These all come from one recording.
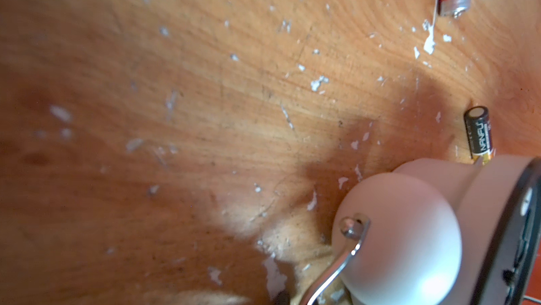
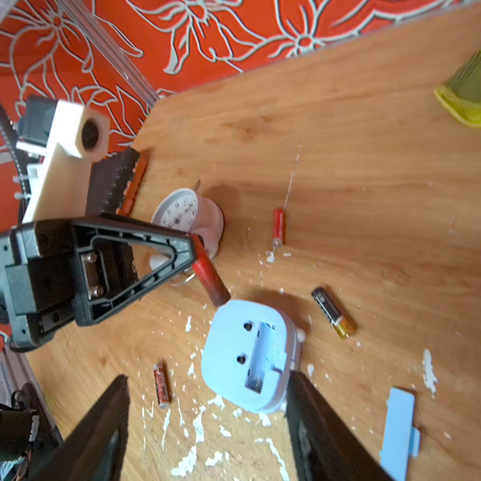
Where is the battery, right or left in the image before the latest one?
right
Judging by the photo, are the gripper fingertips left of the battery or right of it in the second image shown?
right
